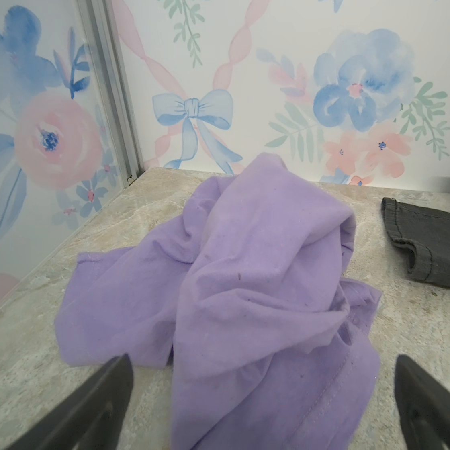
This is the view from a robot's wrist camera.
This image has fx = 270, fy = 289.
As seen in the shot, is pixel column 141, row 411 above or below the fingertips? below
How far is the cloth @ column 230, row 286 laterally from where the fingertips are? left 0.6 inches
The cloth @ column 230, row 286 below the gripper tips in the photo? no
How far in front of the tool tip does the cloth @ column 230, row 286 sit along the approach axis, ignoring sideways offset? ~2.6 inches
